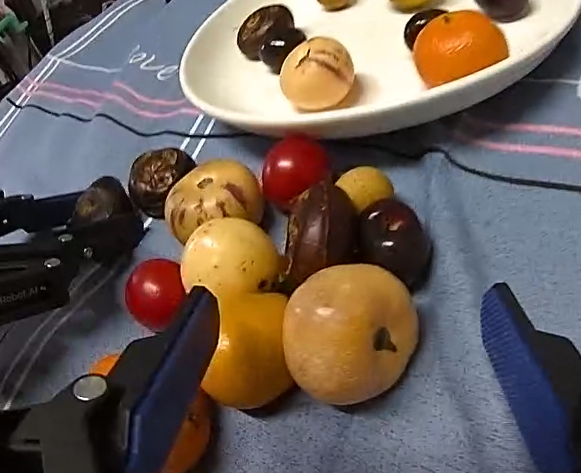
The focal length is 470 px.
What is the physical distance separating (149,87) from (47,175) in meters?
0.11

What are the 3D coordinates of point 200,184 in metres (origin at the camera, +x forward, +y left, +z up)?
(0.205, 0.040, 0.022)

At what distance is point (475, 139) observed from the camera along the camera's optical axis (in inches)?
7.66

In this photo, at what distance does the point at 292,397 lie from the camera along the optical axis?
0.15 metres

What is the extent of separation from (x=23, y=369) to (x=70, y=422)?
17.7 centimetres

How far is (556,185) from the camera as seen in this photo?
0.529 ft

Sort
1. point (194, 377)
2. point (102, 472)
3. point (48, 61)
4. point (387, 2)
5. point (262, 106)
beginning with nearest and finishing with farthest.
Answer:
point (102, 472), point (194, 377), point (262, 106), point (387, 2), point (48, 61)

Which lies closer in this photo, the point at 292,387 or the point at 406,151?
the point at 292,387

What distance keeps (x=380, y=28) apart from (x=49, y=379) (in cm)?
27.9

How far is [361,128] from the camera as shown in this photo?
0.19 meters

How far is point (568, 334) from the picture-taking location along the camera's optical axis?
12.6 cm

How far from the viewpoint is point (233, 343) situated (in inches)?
5.54

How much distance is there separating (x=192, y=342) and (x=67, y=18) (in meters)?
1.82

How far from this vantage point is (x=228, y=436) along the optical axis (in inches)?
6.00

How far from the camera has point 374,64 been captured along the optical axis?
253 millimetres

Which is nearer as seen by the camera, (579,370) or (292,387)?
(579,370)

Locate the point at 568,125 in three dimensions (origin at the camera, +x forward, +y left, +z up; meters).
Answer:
(0.176, -0.121, 0.046)

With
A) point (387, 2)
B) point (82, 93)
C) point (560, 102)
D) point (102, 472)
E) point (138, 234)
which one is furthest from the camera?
point (82, 93)

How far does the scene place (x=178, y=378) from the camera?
0.09 meters

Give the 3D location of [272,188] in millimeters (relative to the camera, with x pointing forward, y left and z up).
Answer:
(201, 8, 20)

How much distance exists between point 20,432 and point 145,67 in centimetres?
35.4

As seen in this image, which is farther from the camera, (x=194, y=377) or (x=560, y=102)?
(x=560, y=102)

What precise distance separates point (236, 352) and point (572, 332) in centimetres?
10.4
